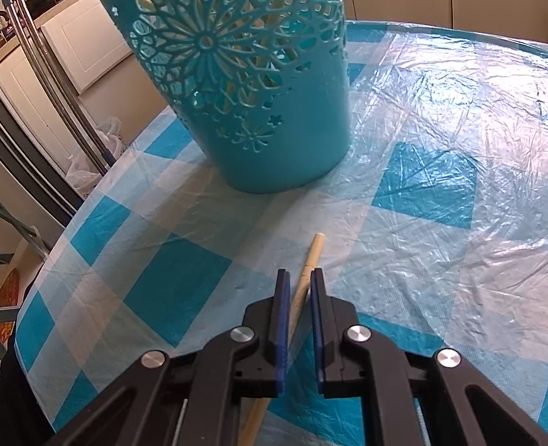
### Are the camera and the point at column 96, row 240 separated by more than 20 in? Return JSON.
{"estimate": false}

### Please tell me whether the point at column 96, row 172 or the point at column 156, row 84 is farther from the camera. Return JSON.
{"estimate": "point at column 96, row 172"}

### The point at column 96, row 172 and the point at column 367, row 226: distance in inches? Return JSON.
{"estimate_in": 30.2}

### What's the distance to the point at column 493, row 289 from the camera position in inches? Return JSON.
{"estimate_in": 3.8}

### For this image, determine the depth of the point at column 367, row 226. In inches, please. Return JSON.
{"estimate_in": 5.5}

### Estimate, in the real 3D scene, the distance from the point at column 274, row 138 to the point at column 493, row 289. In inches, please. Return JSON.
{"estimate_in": 5.0}

